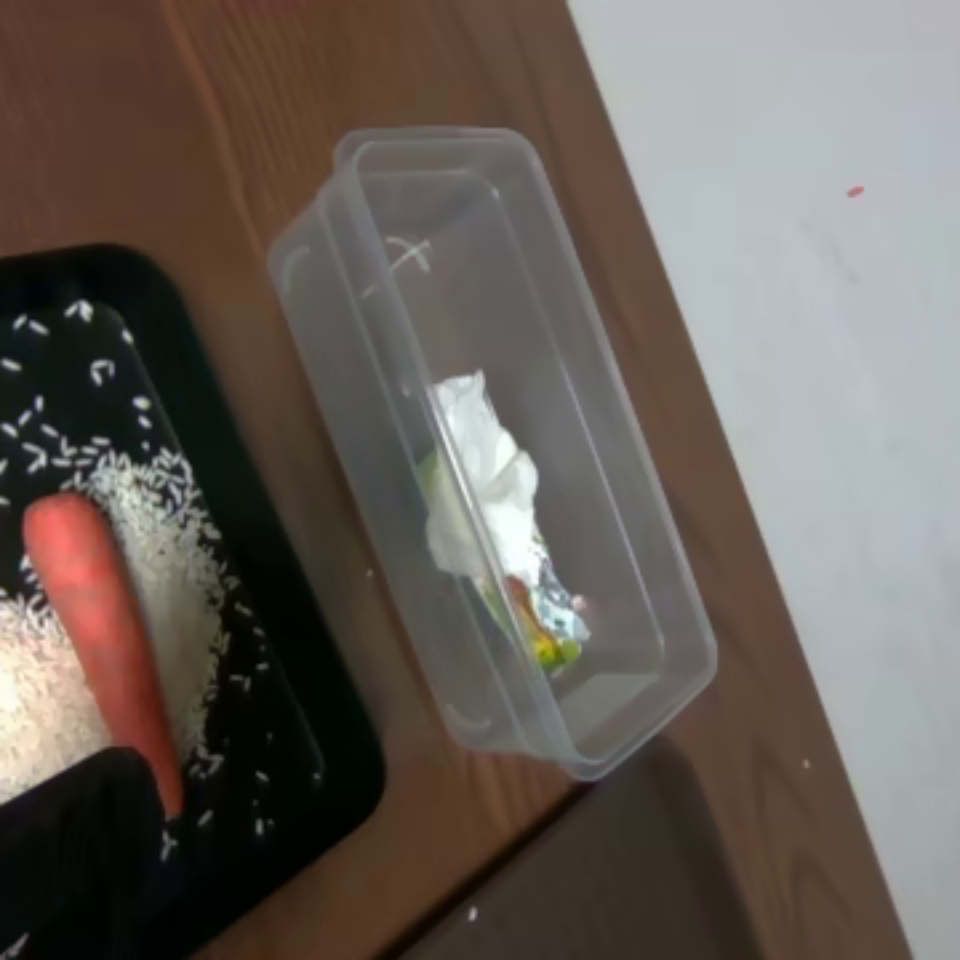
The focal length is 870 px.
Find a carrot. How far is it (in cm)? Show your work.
Position in the image: (70, 537)
Endpoints: (48, 496), (183, 792)
Size in the image = √((183 − 48)² + (792 − 496)²) = 325 px
Actual size ≈ 13.3 cm
Distance from the camera = focal length × actual size ÷ size in the image = 870 × 13.3 ÷ 325 = 35.6 cm
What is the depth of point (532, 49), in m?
0.647
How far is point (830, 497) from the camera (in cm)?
68.1
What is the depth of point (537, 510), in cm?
53.9
